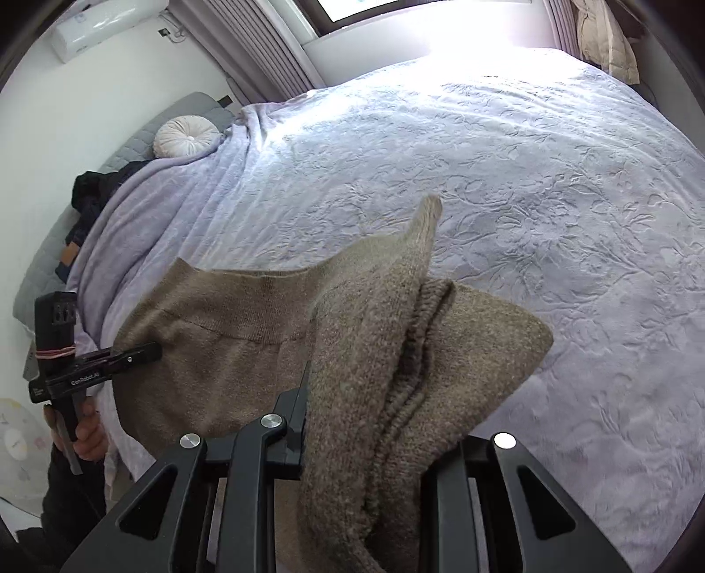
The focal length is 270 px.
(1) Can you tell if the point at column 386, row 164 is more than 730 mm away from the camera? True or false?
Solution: False.
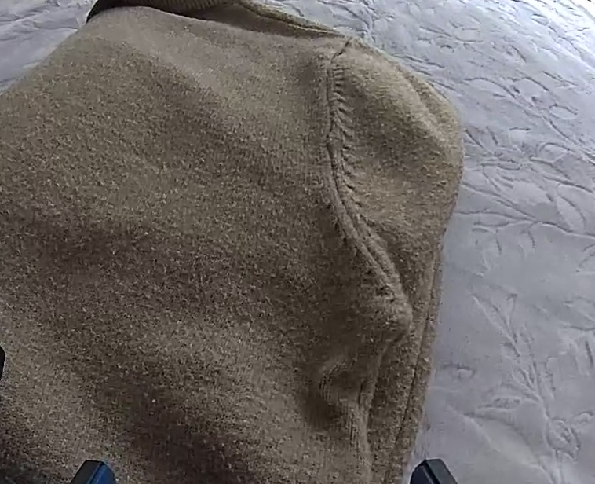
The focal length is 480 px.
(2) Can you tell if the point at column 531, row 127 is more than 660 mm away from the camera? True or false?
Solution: False.
